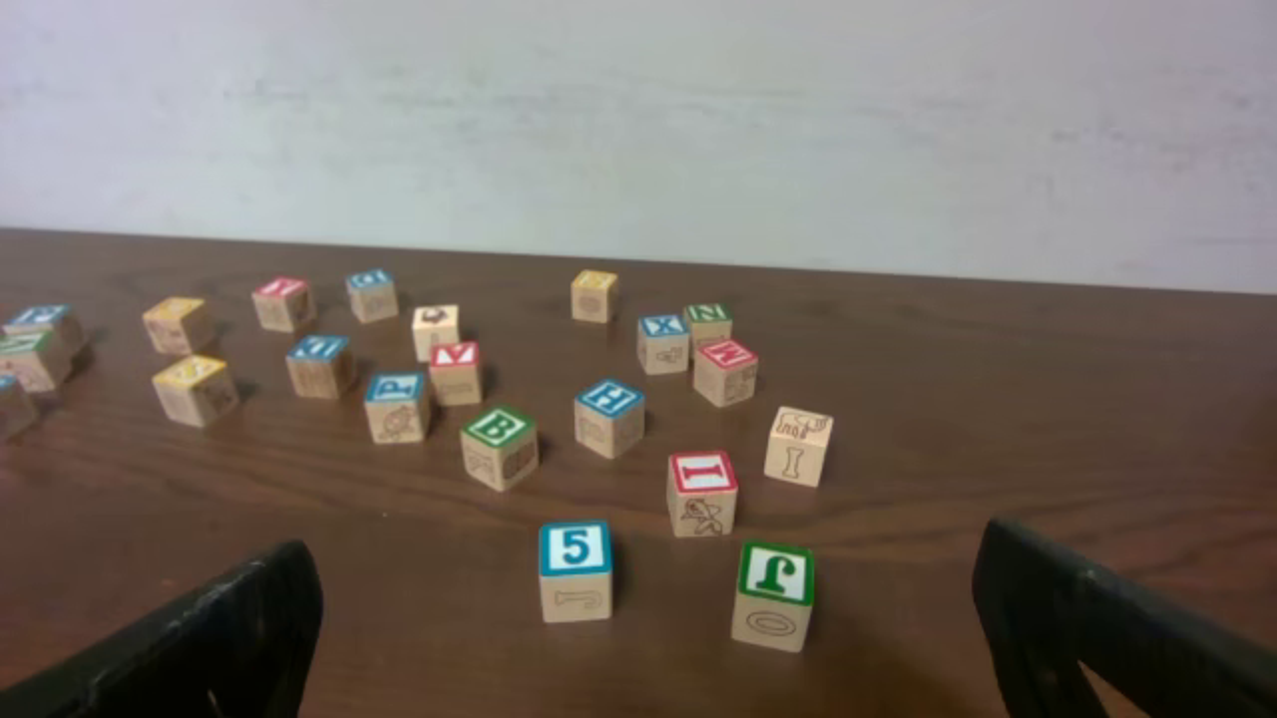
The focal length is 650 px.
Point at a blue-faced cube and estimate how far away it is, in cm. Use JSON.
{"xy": [396, 405], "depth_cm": 36.4}
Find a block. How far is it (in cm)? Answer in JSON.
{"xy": [573, 561], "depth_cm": 26.9}
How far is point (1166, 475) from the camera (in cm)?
36.5
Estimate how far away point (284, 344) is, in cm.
48.1
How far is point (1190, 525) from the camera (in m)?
0.332
